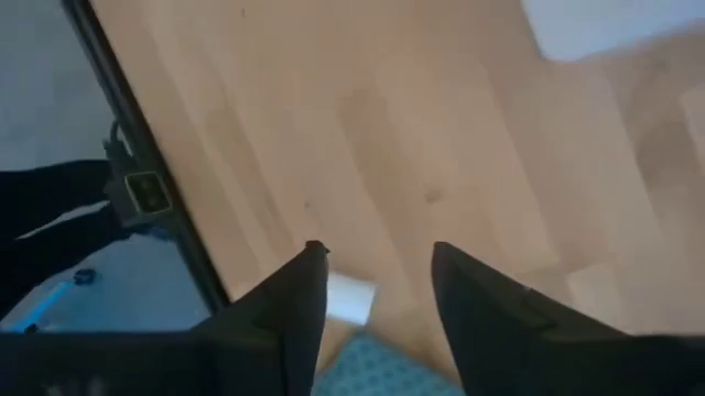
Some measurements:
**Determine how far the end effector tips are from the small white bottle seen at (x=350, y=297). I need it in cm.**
approx. 23.6 centimeters

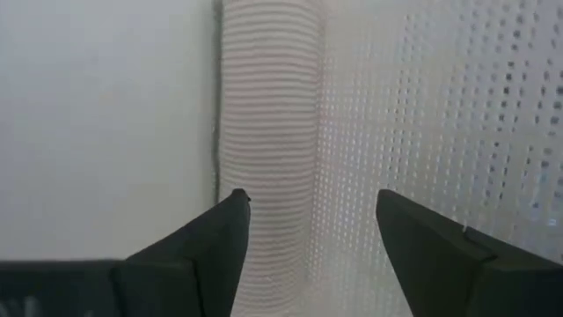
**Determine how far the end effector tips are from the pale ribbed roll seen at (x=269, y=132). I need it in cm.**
approx. 3.9 centimeters

